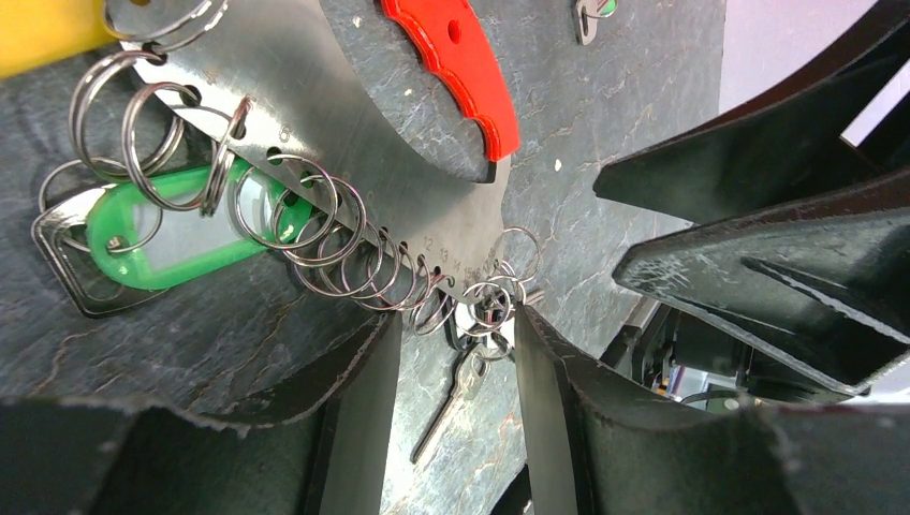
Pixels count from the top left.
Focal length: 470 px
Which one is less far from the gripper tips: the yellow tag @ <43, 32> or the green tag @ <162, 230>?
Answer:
green tag
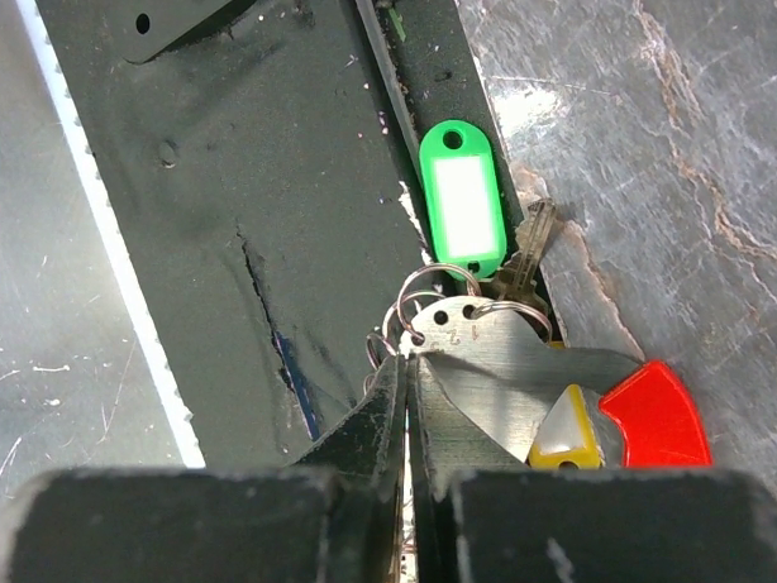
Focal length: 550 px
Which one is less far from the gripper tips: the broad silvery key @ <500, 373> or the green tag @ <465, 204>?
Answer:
broad silvery key
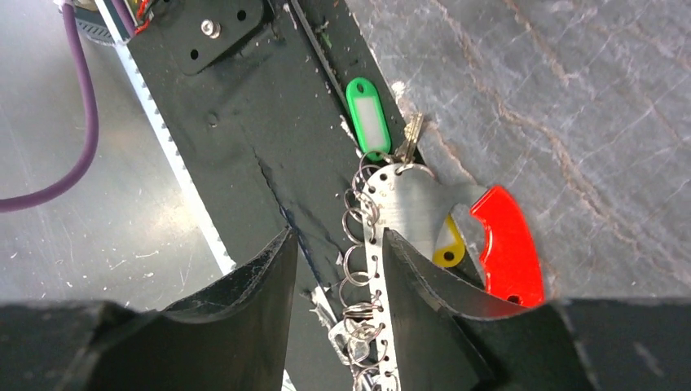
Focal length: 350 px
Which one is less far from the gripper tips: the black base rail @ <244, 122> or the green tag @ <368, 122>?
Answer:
green tag
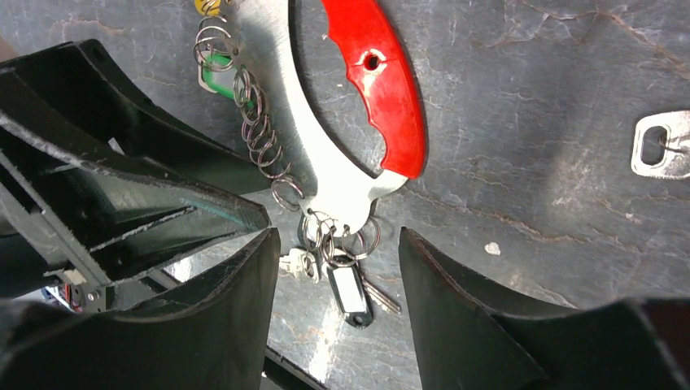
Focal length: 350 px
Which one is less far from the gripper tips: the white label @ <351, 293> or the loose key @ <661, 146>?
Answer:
white label
